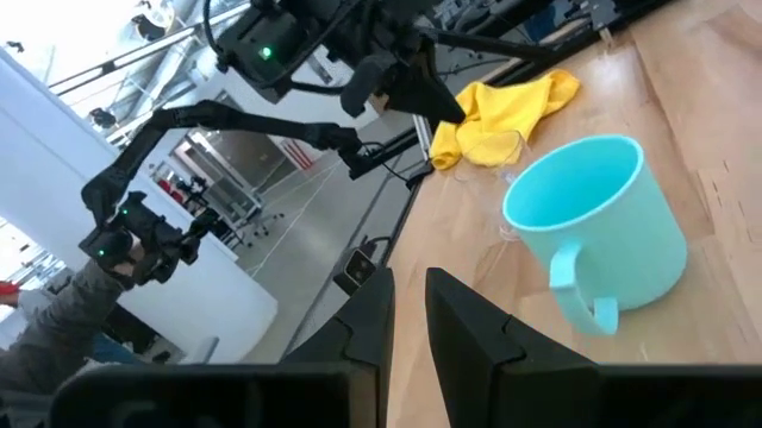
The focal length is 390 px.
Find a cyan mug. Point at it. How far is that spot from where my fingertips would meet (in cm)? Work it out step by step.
Where the fingertips would meet: at (415, 282), depth ≈ 10.9 cm
Cyan mug: at (597, 226), depth ≈ 21.0 cm
Ahead = object depth - fingertip depth = 21.0 - 10.9 = 10.1 cm
Right of the fingertips ≈ 11.0 cm
Down from the fingertips ≈ -1.3 cm
Distance = sqrt(ahead^2 + right^2 + down^2) = sqrt(10.1^2 + 11.0^2 + (-1.3)^2) = 15.0 cm
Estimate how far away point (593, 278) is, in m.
0.229
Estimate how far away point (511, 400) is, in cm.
5.6
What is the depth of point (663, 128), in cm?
35.9
